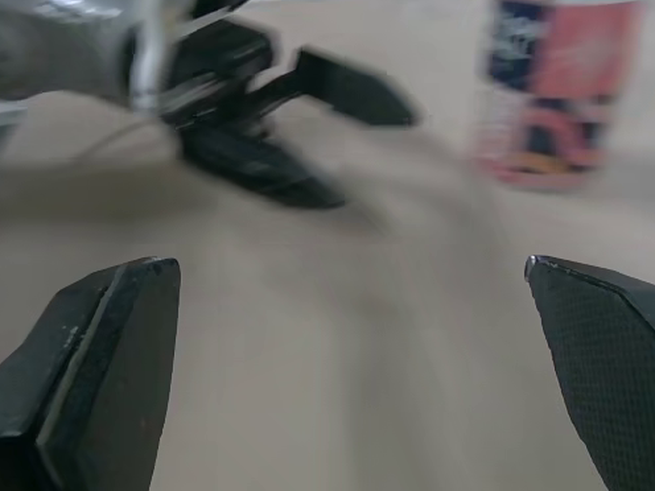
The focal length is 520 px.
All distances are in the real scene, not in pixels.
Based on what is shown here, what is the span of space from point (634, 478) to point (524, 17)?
21.6 cm

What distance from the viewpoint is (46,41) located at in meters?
0.245

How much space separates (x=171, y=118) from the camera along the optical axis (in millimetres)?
219

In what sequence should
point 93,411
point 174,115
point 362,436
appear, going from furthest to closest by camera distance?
1. point 174,115
2. point 362,436
3. point 93,411

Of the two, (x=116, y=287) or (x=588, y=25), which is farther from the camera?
(x=588, y=25)

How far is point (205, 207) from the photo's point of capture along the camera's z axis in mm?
256

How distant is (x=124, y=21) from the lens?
0.241 metres

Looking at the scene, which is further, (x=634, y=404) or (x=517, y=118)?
(x=517, y=118)

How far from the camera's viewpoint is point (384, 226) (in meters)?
0.247

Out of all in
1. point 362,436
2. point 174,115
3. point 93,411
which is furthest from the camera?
point 174,115

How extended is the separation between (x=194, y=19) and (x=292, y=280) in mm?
120

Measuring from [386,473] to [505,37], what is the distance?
201 millimetres

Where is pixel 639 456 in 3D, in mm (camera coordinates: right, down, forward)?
(42, 28, 71)

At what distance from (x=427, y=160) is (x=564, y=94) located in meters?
0.079

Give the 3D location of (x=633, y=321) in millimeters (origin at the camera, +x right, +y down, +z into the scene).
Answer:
(42, 10, 73)

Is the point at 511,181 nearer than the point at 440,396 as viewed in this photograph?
No

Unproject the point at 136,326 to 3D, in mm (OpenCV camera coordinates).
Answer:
(-27, 11, 72)

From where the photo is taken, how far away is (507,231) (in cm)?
24.4

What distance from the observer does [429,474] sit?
148 millimetres

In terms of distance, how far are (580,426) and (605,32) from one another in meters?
0.208

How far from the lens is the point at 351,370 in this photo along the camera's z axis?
0.180 metres

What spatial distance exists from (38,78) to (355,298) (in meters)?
0.203

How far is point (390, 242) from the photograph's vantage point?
23.7cm
